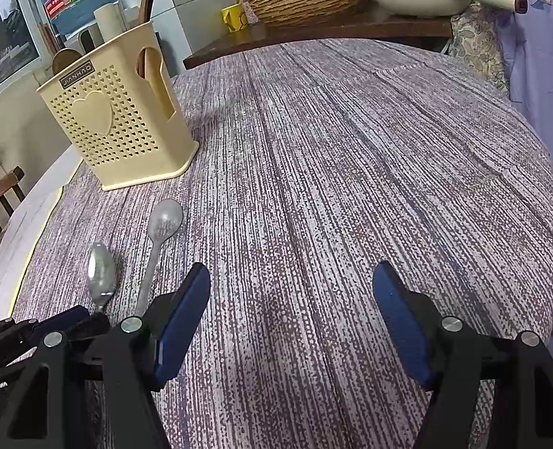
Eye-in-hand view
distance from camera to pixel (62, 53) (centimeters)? 21.6
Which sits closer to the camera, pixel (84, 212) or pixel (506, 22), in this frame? pixel (84, 212)
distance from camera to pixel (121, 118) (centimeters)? 24.2
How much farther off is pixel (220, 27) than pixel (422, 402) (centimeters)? 81.8
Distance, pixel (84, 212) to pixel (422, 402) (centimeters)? 36.7
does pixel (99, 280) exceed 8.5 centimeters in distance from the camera yes
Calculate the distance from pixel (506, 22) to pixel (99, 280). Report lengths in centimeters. 78.6
